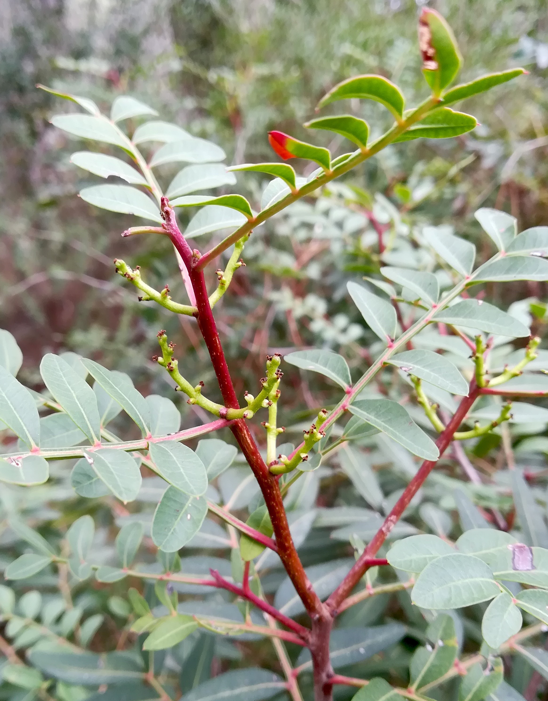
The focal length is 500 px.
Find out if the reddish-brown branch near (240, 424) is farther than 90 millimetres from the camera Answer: Yes
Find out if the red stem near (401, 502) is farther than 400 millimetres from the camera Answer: No
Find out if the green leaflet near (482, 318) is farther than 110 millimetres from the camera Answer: Yes
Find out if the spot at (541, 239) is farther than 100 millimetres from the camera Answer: Yes
